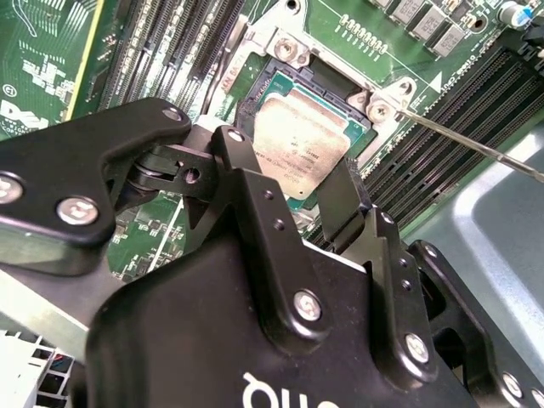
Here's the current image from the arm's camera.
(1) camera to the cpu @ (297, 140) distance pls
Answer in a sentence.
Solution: From the viewpoint of this photo, the cpu @ (297, 140) is 14.5 centimetres away.
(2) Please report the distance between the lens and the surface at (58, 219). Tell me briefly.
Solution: The surface at (58, 219) is at a depth of 6.0 centimetres.
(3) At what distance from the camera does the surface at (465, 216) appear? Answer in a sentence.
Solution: The camera sees the surface at (465, 216) at a depth of 16.8 centimetres.
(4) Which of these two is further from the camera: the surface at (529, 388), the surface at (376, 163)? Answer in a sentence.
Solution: From the camera's viewpoint, the farther of the surface at (529, 388) and the surface at (376, 163) is the surface at (376, 163).
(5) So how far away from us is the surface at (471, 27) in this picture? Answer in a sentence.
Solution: From the lens, the surface at (471, 27) is about 12.6 centimetres away.
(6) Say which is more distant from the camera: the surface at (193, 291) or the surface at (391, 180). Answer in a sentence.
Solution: Measured from the camera, the farther of the surface at (193, 291) and the surface at (391, 180) is the surface at (391, 180).
